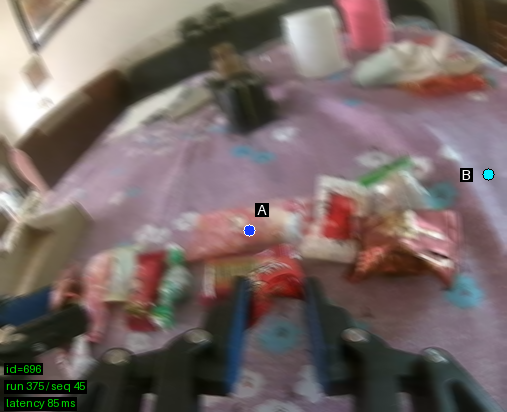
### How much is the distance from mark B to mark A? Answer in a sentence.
Mark A lies at a distance from mark B of about 0.188 metres.

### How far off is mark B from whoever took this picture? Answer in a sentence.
Relative to the camera, mark B sits at a depth of 0.149 metres.

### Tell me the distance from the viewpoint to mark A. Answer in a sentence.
Looking through the camera, mark A is about 0.179 metres away.

